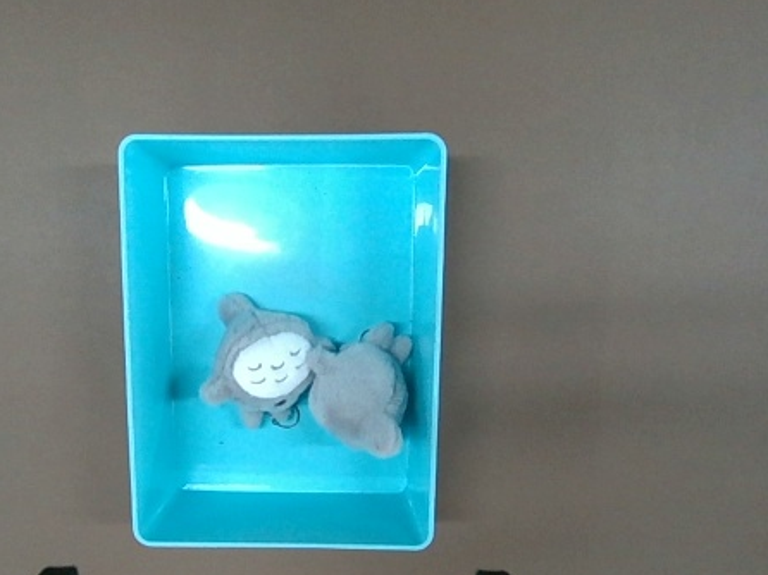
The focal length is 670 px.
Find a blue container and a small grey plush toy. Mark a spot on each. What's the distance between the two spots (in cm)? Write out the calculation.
Blue container: at (315, 224), depth ≈ 59.3 cm
Small grey plush toy: at (357, 393), depth ≈ 54.3 cm
Difference in the image plane ≈ 15.1 cm
Depth difference = 59.3 - 54.3 = 5.0 cm
Straight-line distance = √(difference in the image plane² + depth difference²) = √(15.1² + 5.0²) = 15.9 cm
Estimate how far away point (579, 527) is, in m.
0.632
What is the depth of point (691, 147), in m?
0.577
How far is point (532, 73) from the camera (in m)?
0.570
